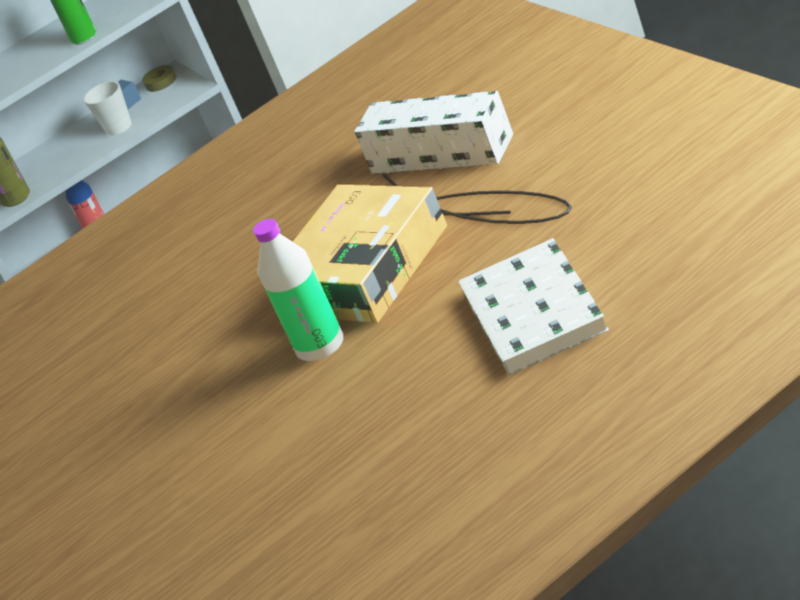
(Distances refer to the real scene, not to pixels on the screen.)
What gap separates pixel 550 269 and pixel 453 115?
36.3 centimetres

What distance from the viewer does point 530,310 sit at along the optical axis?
2.375m

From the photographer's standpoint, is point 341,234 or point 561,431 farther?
point 341,234

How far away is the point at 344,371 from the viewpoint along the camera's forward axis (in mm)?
2444

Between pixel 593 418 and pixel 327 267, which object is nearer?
pixel 593 418

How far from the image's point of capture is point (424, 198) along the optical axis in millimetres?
2573

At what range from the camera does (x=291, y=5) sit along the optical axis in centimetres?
371.8

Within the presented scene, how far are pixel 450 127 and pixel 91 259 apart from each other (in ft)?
1.914

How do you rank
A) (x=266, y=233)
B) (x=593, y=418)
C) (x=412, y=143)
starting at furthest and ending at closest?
(x=412, y=143)
(x=266, y=233)
(x=593, y=418)

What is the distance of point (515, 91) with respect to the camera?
284.0cm

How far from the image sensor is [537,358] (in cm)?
232.8

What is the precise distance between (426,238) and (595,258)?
24.9cm

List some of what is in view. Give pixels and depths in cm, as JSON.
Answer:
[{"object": "bottle", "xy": [296, 294], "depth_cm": 242.3}]

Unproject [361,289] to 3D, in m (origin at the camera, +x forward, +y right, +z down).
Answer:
(2.471, -0.049, -0.013)

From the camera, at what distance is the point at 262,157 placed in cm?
293.8

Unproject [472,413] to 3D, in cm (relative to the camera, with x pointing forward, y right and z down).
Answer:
(229.4, 8.5, 13.4)

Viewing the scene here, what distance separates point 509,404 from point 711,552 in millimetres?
836

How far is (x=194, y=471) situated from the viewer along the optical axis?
7.829 feet
